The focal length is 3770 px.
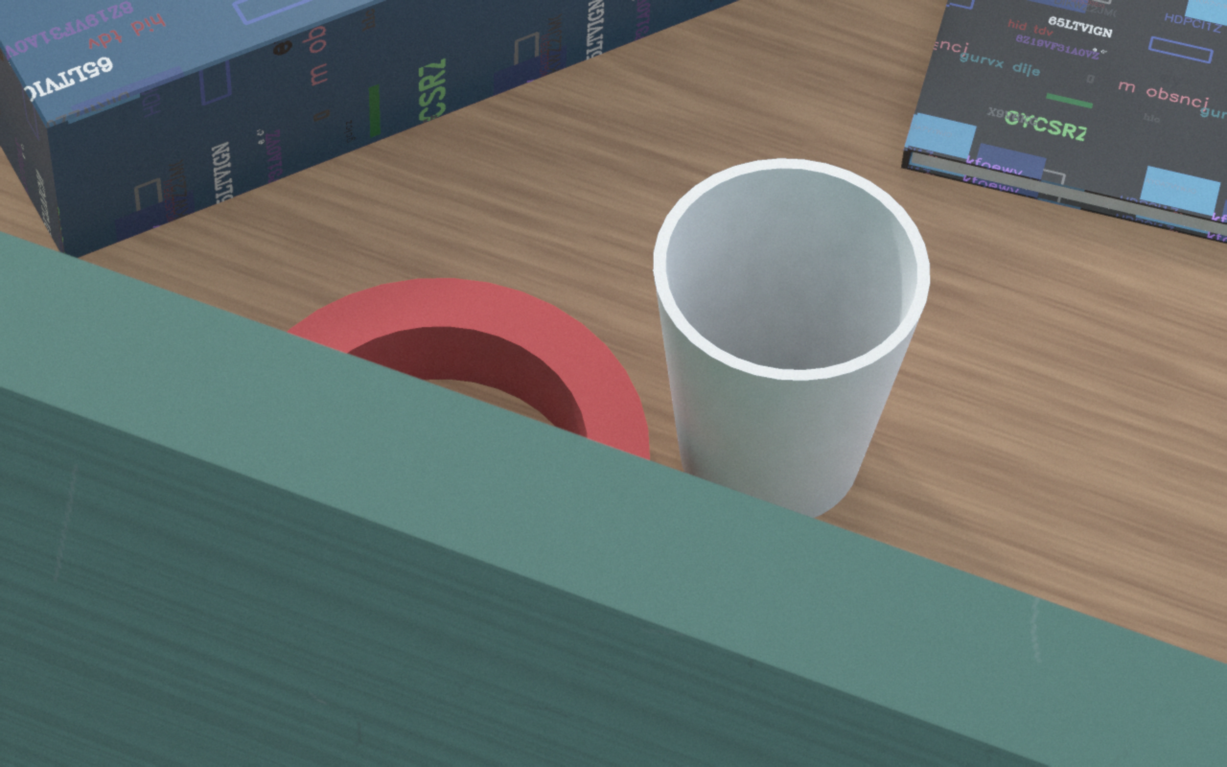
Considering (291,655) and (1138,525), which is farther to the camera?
(1138,525)

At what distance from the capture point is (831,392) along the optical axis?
3.003 feet

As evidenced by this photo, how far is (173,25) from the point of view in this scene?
3.254ft

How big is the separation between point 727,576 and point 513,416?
0.032 m

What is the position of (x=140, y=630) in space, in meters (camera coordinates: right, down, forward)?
(-0.058, 0.031, 0.466)

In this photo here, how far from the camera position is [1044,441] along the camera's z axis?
0.996m

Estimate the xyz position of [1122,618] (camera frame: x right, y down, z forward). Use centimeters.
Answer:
(13.0, 6.0, 96.5)

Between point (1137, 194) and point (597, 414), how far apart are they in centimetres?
17.3

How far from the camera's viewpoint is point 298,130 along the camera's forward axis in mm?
1025

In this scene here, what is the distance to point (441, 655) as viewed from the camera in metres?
0.441

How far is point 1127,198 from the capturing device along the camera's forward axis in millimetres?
1033

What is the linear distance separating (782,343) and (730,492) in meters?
0.565

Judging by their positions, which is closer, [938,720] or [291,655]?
[938,720]

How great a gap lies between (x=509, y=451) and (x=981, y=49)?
0.651 meters

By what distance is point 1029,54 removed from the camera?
106.1cm

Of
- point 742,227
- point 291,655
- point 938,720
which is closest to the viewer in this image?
point 938,720

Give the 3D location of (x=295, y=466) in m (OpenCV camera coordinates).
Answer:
(-0.036, 0.009, 0.428)

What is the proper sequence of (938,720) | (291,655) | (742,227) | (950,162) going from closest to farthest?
(938,720) → (291,655) → (742,227) → (950,162)

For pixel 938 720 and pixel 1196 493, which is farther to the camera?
pixel 1196 493

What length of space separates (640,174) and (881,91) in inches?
2.96

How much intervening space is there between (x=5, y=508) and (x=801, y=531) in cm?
9.9

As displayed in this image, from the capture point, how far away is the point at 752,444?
93.9 cm

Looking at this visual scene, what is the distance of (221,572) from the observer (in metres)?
0.447
